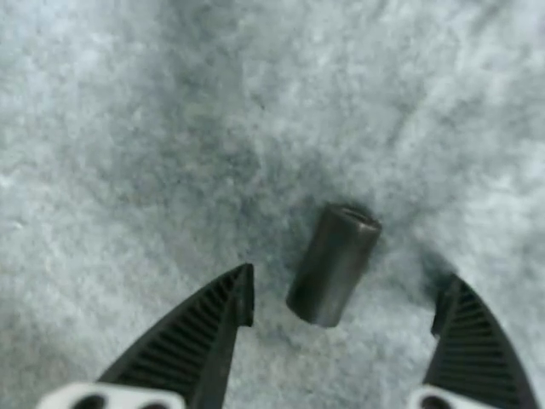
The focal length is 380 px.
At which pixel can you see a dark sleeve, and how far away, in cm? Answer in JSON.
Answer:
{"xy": [334, 264], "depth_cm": 10.9}

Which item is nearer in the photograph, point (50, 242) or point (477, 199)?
point (477, 199)

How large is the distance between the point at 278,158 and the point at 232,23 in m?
0.044

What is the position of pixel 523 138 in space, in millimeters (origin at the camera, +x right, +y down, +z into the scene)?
(65, -18, 104)

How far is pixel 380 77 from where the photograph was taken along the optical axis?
0.111 metres

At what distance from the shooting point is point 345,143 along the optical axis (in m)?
0.116

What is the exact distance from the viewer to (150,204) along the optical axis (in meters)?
0.138

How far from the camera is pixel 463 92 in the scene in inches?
4.17

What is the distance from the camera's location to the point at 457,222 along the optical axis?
11.1 cm

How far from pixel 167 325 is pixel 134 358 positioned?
1.2cm

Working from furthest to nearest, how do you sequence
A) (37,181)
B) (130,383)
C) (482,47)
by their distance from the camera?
1. (37,181)
2. (482,47)
3. (130,383)

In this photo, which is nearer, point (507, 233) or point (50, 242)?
point (507, 233)

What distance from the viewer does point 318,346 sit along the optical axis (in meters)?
0.129

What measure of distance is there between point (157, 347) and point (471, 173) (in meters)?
0.094

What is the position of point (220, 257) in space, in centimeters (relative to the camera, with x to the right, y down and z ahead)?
(-2.1, 1.8, 13.3)

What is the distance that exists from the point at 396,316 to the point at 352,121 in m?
0.062

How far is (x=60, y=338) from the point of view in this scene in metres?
0.158

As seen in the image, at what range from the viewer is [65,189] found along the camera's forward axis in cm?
14.6
